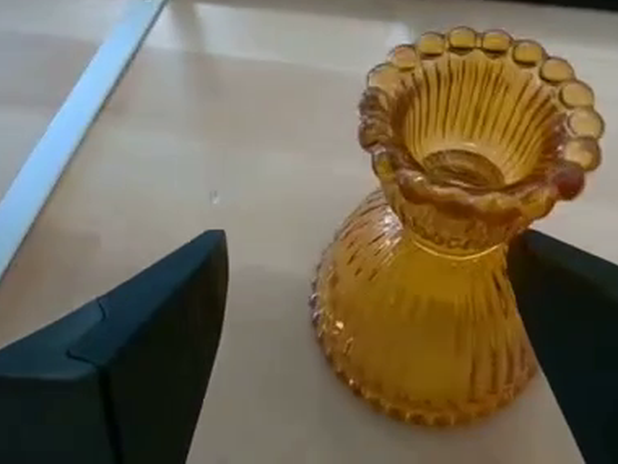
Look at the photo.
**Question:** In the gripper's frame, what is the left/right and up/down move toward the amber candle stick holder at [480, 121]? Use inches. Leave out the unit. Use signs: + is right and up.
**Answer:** 0.8, 1.0

